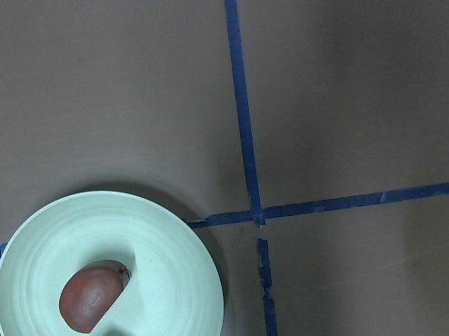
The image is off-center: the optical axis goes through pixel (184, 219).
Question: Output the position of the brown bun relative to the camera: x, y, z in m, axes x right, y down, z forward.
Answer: (-0.077, 0.067, 0.354)

